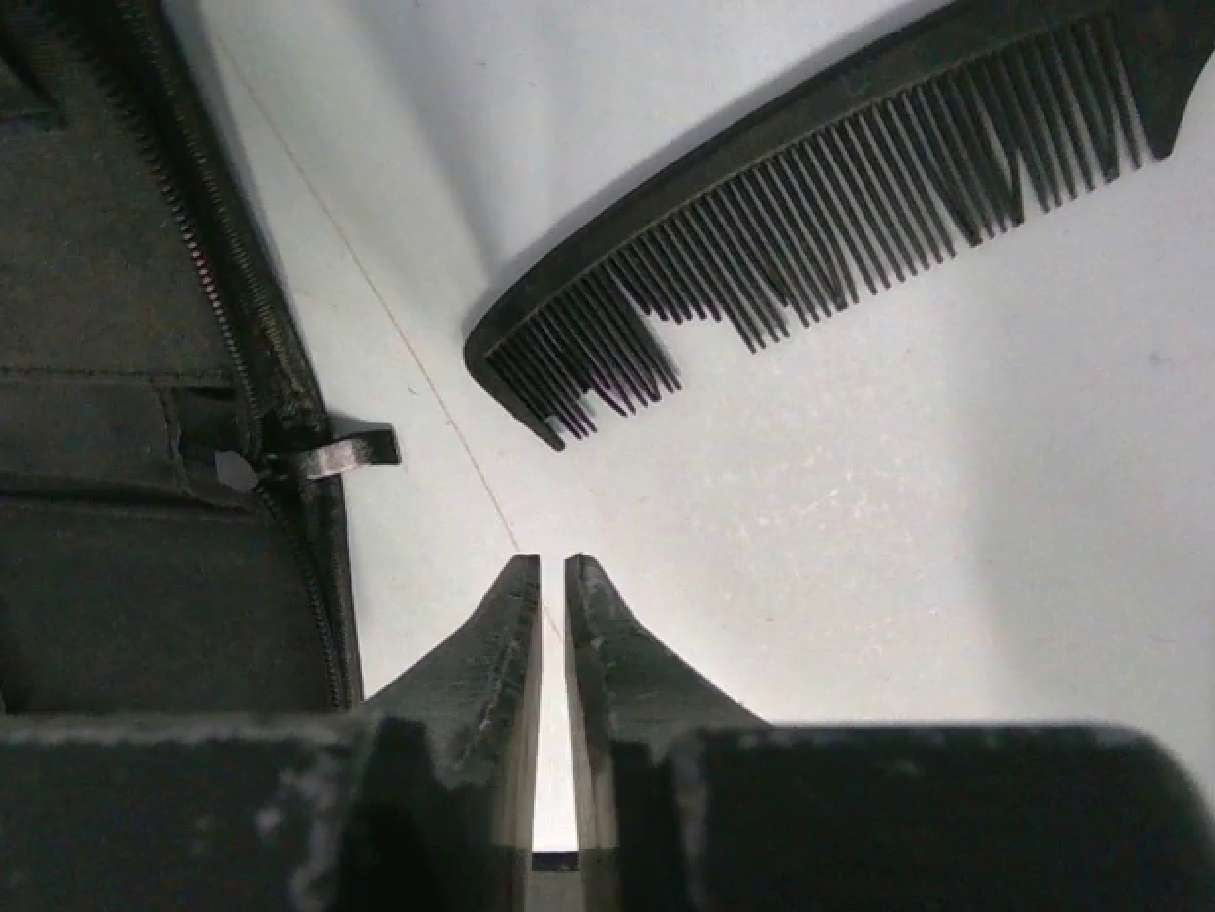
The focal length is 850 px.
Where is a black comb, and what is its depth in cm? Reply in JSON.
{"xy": [1017, 99], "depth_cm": 12.0}
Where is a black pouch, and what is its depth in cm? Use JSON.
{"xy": [30, 457], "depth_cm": 19.6}
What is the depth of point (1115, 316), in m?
0.136
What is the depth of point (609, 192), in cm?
14.1
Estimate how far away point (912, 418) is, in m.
0.155
